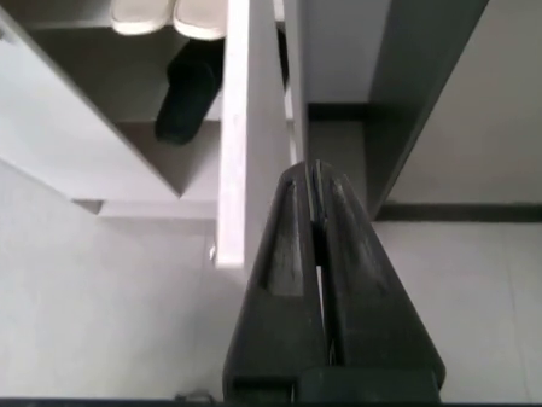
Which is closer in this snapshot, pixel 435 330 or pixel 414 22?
pixel 414 22

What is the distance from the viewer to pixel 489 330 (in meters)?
0.941

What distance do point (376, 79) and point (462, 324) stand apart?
626 mm

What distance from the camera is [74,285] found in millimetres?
1055

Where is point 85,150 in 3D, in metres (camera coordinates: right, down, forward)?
(-0.330, -0.095, 0.713)

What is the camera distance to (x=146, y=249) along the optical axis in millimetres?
1042

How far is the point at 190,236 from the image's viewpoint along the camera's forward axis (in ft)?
3.373

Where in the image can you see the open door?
[244,126]

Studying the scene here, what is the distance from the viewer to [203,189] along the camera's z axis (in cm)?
89.4

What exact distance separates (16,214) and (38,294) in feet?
0.764

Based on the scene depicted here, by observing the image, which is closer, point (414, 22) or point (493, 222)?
point (414, 22)

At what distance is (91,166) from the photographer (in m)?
0.782

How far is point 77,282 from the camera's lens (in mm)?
1055

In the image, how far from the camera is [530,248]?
0.967 m

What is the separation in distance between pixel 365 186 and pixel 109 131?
664mm

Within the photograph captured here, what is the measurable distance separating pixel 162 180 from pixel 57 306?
0.502 metres

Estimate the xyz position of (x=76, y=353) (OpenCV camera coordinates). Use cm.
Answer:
(-49.2, 38.0, 102.2)
